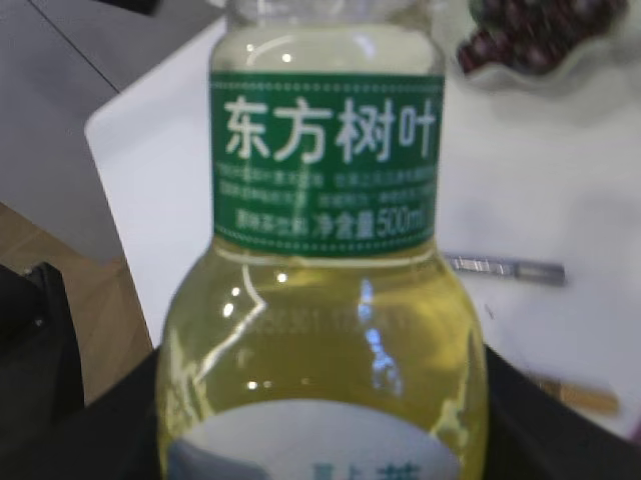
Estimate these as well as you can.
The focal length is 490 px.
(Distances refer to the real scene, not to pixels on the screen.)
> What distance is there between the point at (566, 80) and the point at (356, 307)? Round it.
Estimated: 44cm.
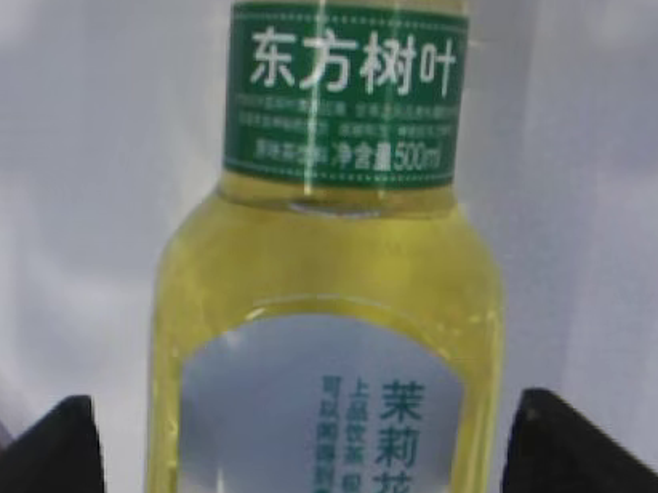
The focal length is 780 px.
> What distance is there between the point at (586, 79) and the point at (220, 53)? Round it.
Estimated: 8cm.
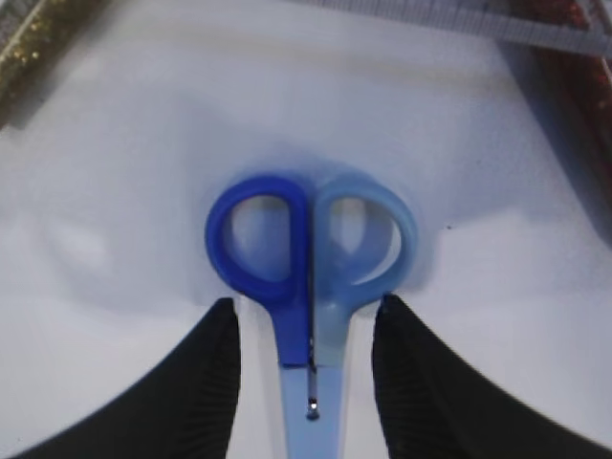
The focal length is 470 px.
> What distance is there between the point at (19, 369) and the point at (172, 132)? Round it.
Estimated: 9cm.
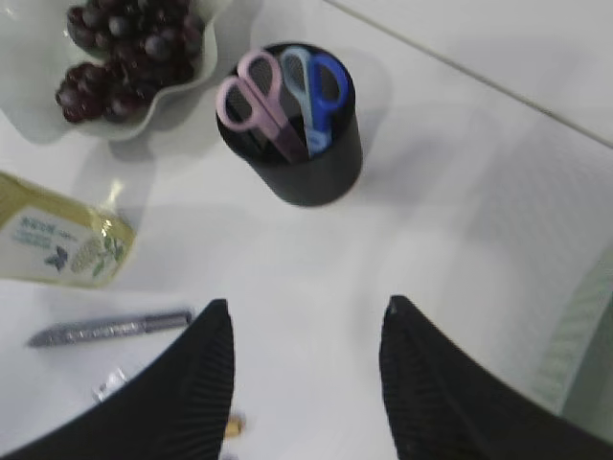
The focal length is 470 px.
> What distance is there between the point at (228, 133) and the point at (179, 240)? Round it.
Estimated: 12cm.
